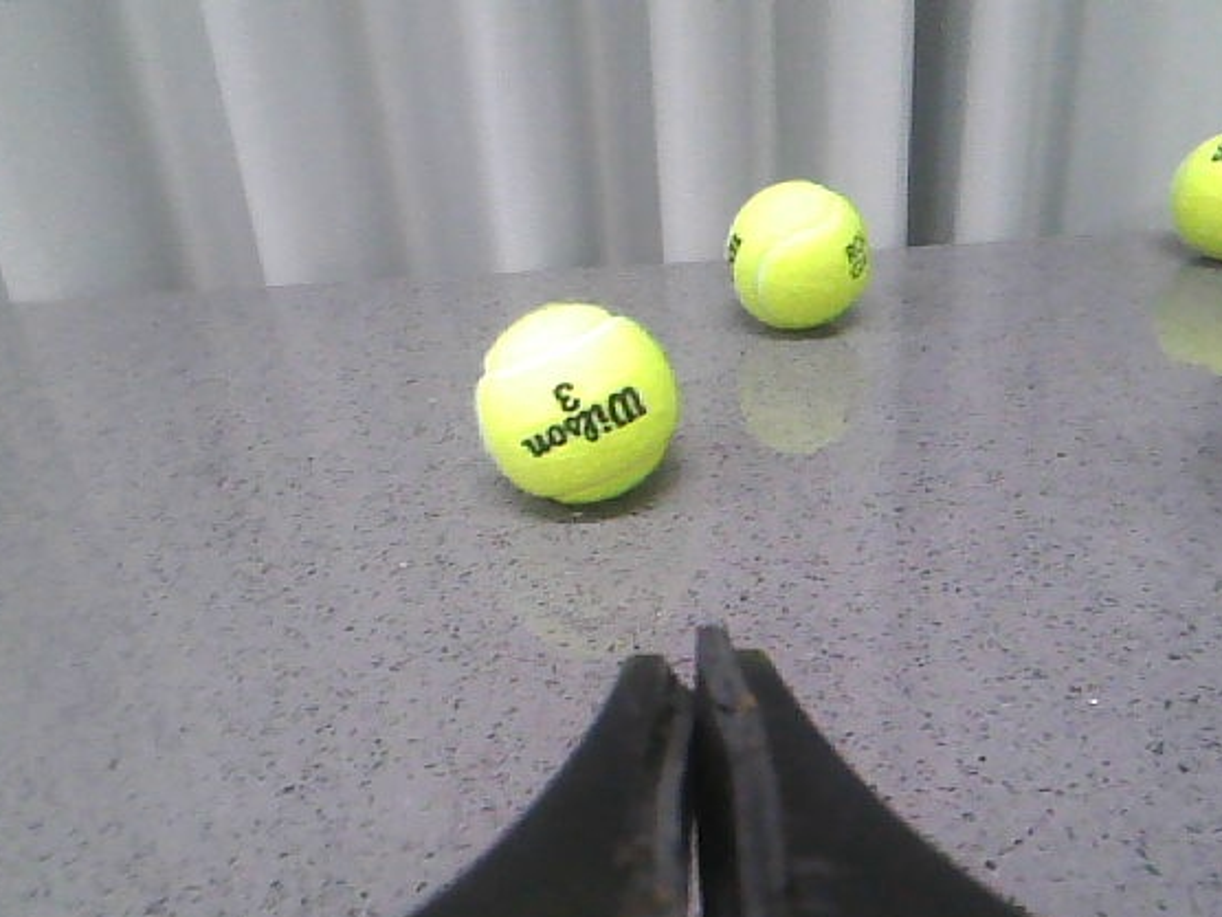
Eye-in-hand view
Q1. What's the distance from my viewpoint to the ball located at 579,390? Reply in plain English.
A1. The estimated depth of the ball located at 579,390 from the camera is 34 cm.

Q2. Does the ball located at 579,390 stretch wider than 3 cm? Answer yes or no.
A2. Yes.

